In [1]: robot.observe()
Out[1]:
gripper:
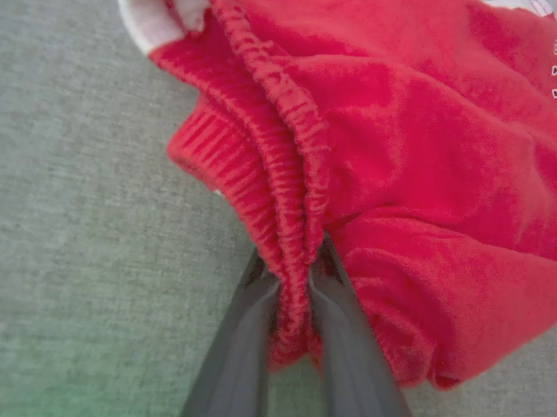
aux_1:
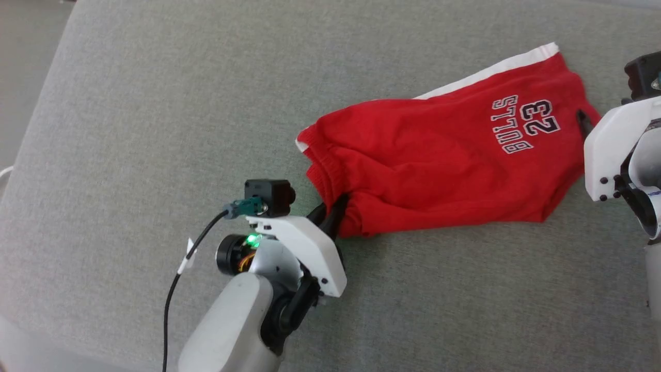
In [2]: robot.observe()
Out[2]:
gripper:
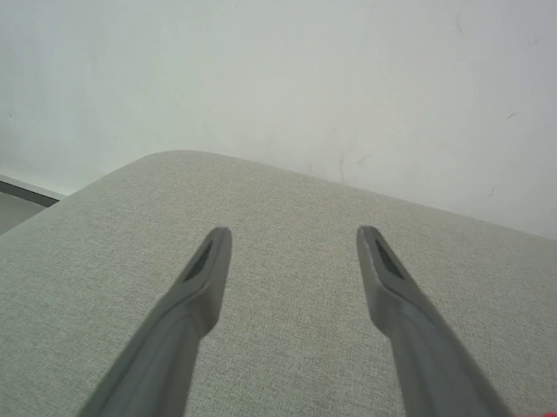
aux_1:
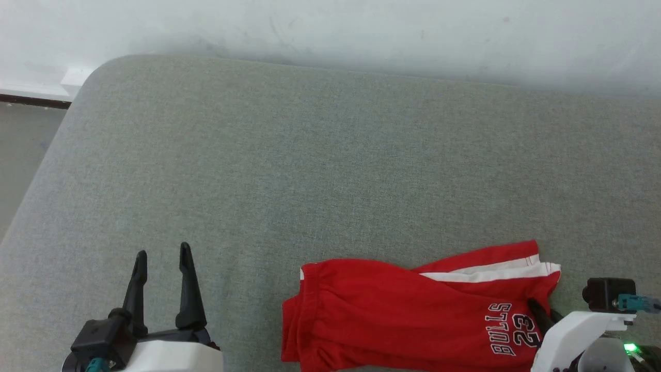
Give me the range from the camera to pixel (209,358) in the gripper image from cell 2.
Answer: It's roughly 8.7 inches from the lens.
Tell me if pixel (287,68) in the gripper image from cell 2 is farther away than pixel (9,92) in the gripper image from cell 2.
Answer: no
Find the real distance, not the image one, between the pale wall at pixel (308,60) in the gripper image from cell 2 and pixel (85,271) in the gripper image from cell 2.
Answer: Somewhere around 16.6 inches.
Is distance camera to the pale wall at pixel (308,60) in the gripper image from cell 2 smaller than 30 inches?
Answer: yes
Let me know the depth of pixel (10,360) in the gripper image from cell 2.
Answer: 8.8 inches.
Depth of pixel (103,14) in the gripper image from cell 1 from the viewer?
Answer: I'd say 3.8 inches.
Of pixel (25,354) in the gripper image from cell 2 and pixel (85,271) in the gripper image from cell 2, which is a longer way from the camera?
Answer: Probably pixel (85,271) in the gripper image from cell 2.
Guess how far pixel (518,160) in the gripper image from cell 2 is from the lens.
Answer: That's 18.6 inches.
